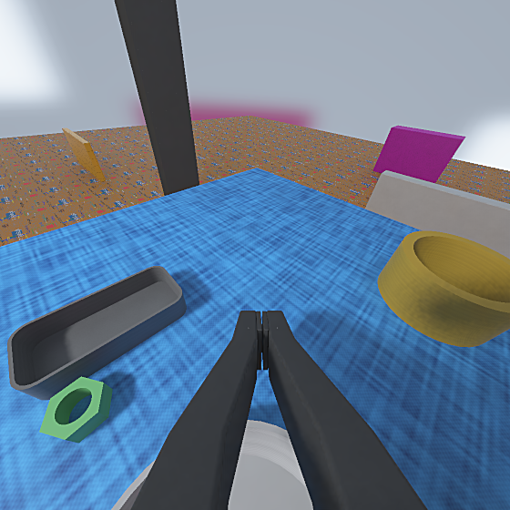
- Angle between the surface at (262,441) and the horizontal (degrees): 56
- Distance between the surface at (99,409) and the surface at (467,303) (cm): 24
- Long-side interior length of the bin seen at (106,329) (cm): 10
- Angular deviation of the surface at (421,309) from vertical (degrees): 0
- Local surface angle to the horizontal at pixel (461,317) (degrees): 90
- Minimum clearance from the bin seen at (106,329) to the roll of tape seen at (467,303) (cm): 18
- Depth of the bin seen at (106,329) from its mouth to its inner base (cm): 2
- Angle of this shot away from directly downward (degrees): 48
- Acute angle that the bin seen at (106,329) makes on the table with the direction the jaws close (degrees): 43
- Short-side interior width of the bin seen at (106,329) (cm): 5
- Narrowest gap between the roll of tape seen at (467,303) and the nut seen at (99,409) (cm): 23
